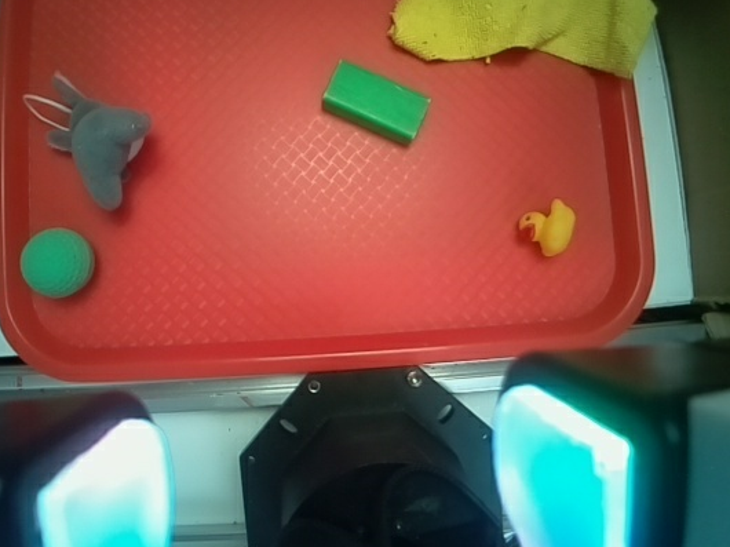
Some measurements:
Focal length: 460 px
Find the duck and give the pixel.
(548,228)
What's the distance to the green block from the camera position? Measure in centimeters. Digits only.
27.0
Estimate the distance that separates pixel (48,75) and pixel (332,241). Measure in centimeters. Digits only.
21.4
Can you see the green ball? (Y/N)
Y
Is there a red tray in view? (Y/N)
Y
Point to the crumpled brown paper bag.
not visible
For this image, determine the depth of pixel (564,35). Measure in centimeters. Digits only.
28.6
